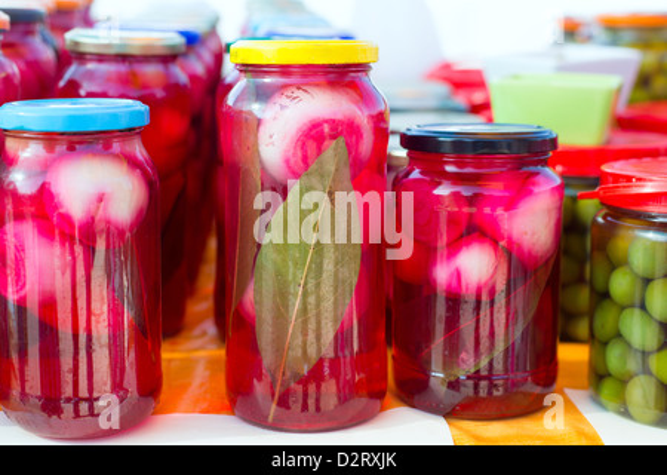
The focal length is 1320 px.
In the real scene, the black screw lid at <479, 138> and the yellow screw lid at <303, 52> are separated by 9.9cm, point to point.
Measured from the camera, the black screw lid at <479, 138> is 65.7cm away.
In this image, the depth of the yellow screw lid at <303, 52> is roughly 63.0cm.
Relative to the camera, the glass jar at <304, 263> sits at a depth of 64.7cm.
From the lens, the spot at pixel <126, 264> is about 64.8cm away.
